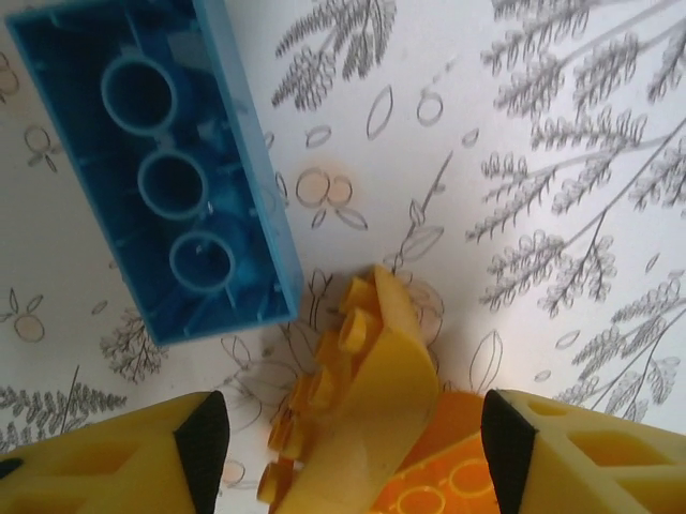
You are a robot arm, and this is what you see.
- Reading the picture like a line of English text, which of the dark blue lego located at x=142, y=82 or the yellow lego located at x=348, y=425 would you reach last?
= the yellow lego
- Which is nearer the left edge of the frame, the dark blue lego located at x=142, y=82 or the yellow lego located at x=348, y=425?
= the dark blue lego
